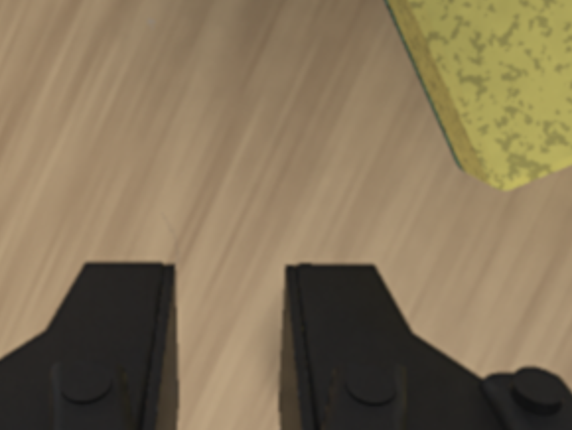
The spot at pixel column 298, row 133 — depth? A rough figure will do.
19 cm.

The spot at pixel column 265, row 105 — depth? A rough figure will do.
19 cm.

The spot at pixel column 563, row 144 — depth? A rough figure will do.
14 cm.

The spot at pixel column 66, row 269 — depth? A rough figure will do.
19 cm.

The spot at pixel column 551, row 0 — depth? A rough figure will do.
14 cm.

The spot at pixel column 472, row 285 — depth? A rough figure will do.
19 cm.

